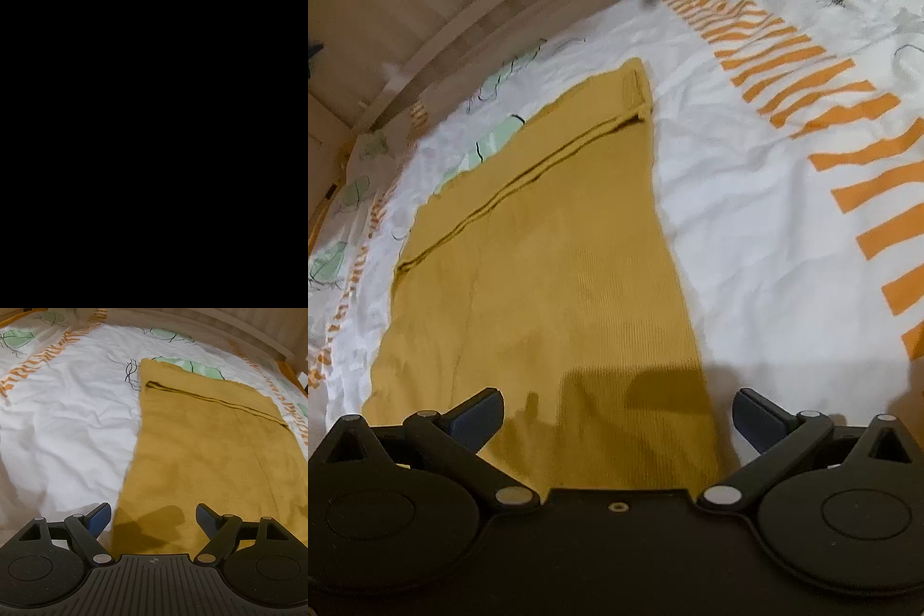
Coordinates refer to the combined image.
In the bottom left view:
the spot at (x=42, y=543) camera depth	2.4 in
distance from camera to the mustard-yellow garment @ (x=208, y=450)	8.9 in
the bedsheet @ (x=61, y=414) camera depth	8.5 in
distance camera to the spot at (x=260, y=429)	11.8 in
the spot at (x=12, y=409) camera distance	7.9 in
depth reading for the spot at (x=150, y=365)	14.4 in
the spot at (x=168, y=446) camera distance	8.4 in
